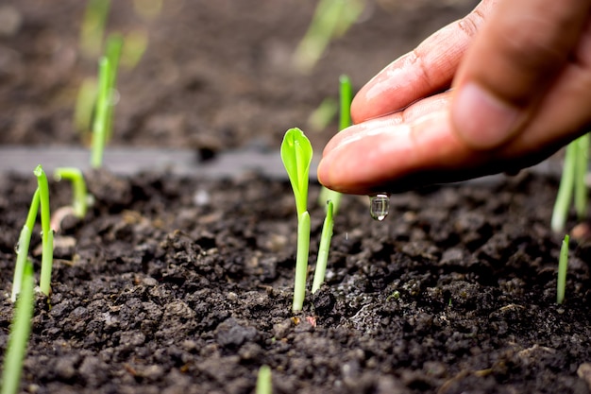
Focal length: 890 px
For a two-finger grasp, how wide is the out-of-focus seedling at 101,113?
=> Probably around 0.5 centimeters.
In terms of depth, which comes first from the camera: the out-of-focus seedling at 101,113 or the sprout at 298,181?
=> The sprout.
